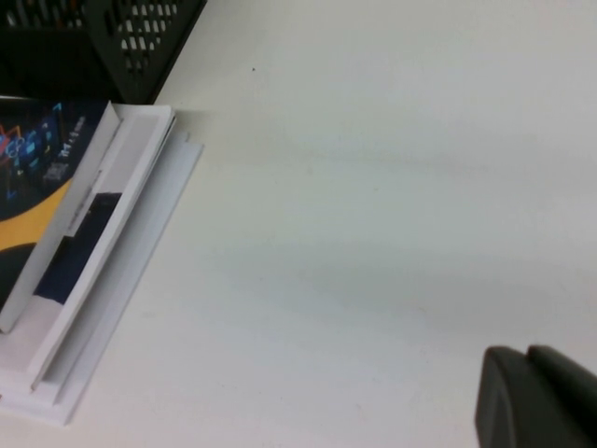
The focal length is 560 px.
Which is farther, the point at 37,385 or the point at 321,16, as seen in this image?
the point at 321,16

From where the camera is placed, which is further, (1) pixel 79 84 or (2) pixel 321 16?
(2) pixel 321 16

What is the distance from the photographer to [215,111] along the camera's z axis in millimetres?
452

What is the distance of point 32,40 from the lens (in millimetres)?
397

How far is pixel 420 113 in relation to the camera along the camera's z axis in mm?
418

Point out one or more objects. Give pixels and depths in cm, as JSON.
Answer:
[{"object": "stand", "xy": [56, 65], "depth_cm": 41.2}]

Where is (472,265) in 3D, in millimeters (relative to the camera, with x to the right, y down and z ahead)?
(108, 16, 339)

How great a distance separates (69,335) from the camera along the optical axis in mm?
345

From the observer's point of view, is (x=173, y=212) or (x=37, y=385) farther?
(x=173, y=212)

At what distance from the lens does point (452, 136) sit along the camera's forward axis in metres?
0.400

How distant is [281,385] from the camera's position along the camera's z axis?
1.030 feet

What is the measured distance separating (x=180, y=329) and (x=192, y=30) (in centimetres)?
30.5

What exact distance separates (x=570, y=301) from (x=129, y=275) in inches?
10.58

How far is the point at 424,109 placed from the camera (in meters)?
0.419

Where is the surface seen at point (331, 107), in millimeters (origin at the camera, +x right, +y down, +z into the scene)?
(30, -102, 435)

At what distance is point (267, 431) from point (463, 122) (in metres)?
0.254

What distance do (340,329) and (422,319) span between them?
4.7 cm

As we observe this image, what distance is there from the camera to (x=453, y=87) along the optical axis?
42.8 cm
